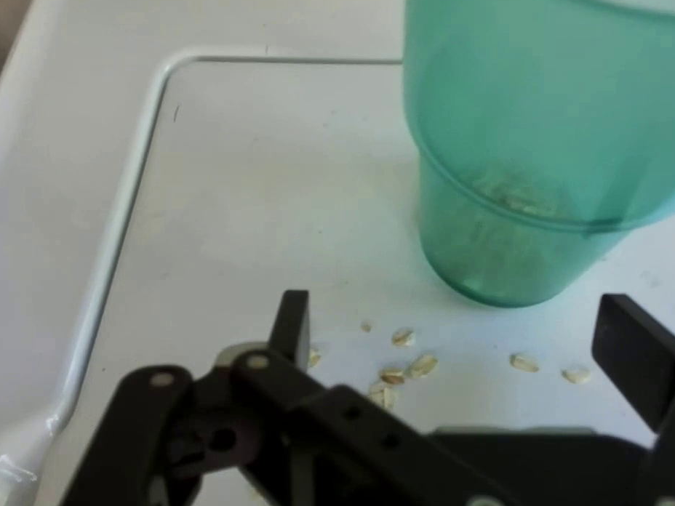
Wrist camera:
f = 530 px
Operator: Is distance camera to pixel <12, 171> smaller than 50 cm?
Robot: yes
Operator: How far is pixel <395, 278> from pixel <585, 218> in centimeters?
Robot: 9.0 cm
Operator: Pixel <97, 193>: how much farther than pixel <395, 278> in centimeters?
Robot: 3.2 cm
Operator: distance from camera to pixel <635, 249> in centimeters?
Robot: 20.3 cm
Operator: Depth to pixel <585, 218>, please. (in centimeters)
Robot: 12.6 cm
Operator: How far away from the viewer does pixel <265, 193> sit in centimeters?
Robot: 22.9 cm
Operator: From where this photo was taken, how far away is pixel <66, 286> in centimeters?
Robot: 22.2 cm
